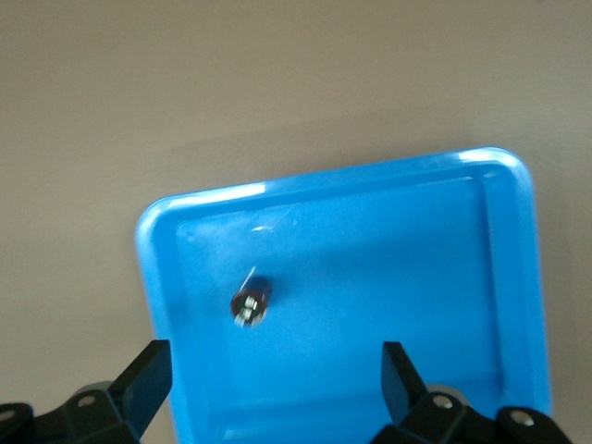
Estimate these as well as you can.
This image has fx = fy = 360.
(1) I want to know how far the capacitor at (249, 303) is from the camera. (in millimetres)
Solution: 286
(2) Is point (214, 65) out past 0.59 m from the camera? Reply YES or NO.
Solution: NO.
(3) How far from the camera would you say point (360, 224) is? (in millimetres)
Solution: 324
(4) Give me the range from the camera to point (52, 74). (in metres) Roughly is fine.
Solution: 0.32
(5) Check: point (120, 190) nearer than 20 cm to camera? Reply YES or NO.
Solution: NO.
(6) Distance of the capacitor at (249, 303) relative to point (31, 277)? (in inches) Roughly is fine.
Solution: 9
